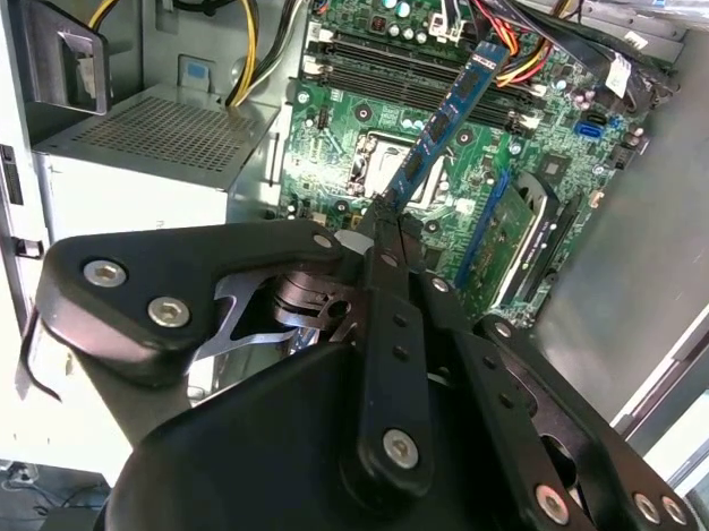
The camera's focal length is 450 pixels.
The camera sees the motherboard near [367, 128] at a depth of 0.32 m.
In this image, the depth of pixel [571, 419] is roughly 0.10 m.
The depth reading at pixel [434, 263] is 0.38 m.
